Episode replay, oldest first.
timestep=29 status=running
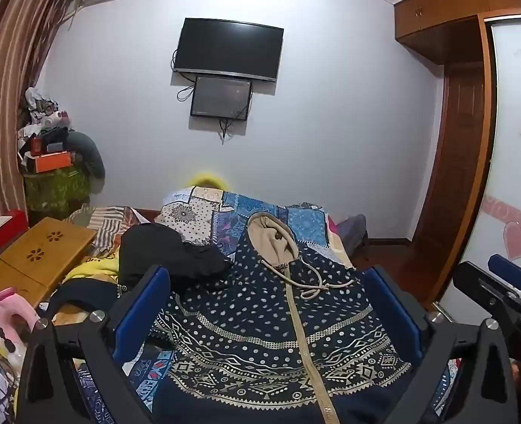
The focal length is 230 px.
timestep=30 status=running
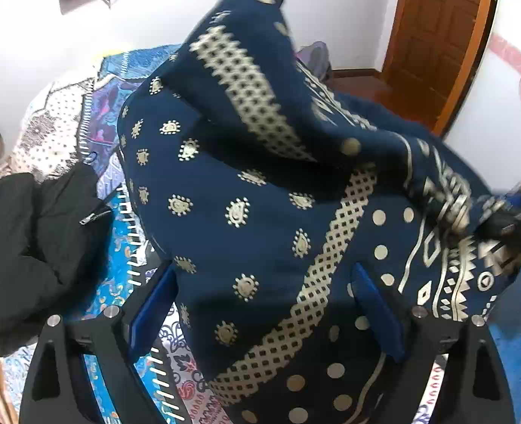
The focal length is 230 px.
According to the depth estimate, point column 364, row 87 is 1.53 m from the camera.
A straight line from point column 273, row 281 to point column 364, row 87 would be 1.95 m long.
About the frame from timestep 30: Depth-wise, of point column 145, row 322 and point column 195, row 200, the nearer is point column 145, row 322.
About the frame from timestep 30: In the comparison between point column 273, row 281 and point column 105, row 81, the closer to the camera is point column 273, row 281.
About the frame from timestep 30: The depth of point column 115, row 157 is 0.22 m.
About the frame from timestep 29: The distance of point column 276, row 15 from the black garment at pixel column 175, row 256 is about 1.73 m.
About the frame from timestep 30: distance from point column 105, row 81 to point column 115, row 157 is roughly 0.30 m
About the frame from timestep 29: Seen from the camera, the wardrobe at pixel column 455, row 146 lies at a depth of 1.49 m.
